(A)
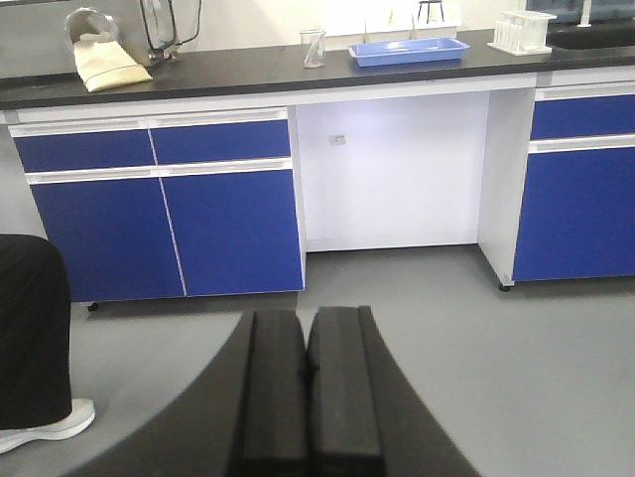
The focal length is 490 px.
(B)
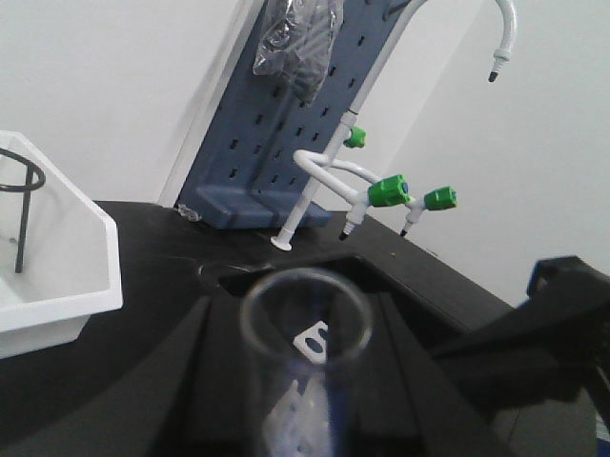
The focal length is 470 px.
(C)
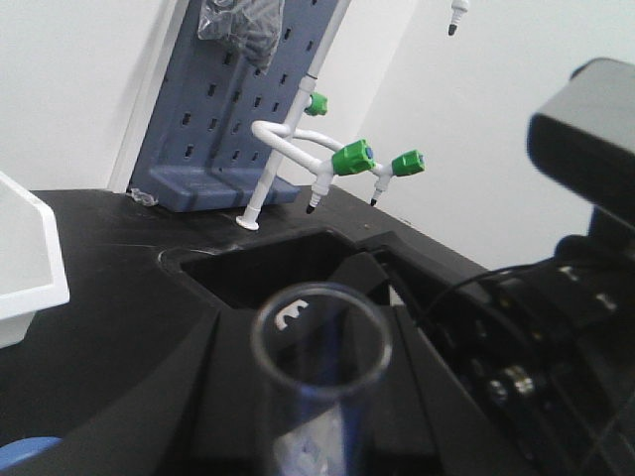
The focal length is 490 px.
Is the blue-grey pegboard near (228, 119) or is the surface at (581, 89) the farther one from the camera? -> The blue-grey pegboard near (228, 119)
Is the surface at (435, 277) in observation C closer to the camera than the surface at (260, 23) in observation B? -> Yes
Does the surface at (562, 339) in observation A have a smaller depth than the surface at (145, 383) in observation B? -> No
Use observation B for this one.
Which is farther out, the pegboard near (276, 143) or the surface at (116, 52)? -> The pegboard near (276, 143)
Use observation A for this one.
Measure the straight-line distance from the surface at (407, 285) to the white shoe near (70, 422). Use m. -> 1.09 m
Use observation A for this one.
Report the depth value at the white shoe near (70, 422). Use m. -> 1.21 m
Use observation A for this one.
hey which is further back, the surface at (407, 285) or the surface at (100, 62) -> The surface at (407, 285)
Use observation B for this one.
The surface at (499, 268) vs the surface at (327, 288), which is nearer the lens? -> The surface at (327, 288)
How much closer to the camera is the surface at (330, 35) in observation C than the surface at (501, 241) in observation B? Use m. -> 0.53 m
